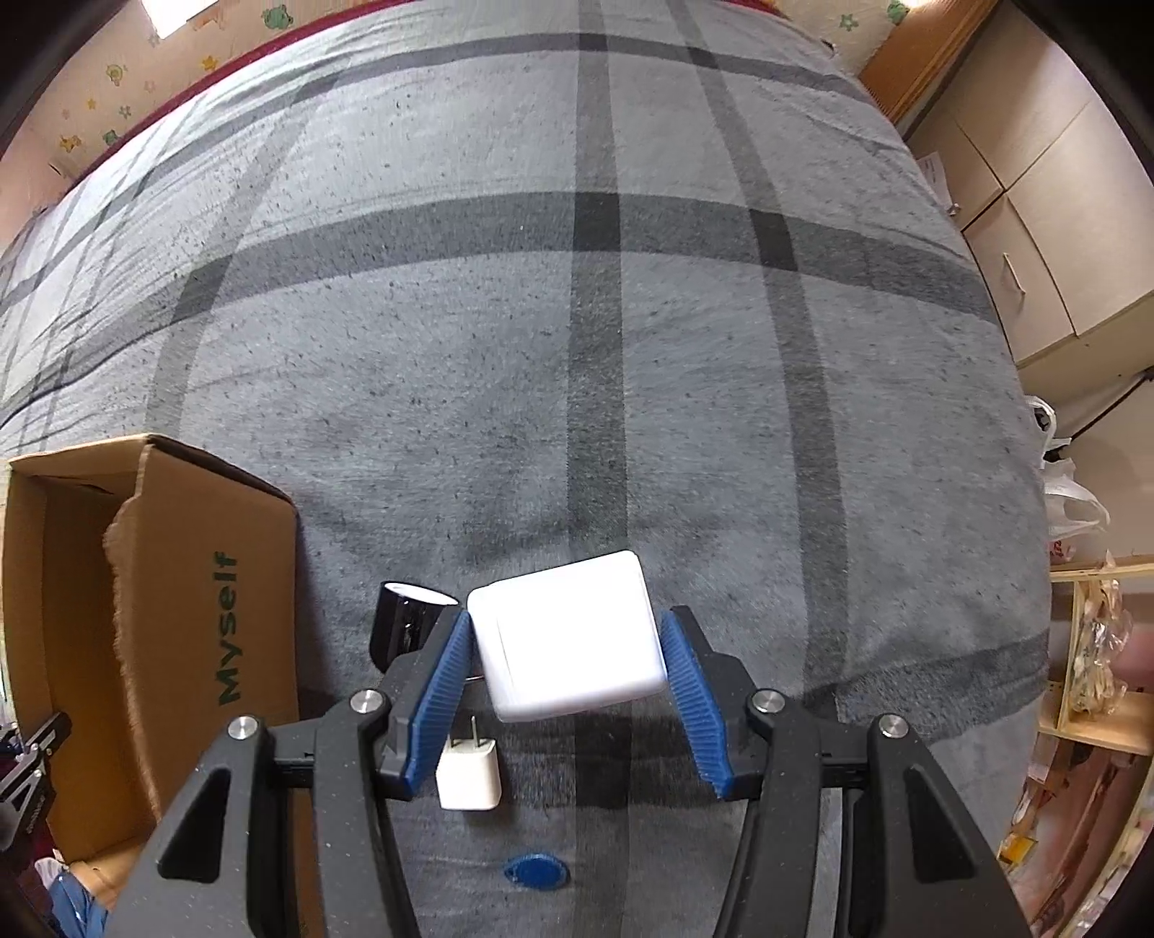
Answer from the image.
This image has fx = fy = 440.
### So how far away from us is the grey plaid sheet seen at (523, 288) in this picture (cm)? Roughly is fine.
Depth: 23 cm.

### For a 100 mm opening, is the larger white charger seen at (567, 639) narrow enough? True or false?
true

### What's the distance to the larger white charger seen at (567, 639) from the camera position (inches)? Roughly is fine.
5 in or so.

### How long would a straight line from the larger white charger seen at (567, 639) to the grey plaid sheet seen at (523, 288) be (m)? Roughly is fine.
My estimate is 0.19 m.

